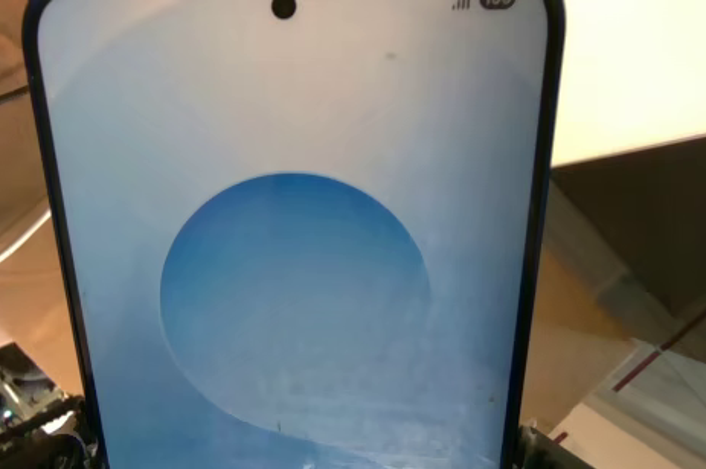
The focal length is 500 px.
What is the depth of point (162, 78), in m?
0.074
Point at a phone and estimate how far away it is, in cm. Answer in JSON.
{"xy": [296, 143], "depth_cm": 7.6}
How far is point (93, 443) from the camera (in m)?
0.091
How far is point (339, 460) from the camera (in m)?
0.092
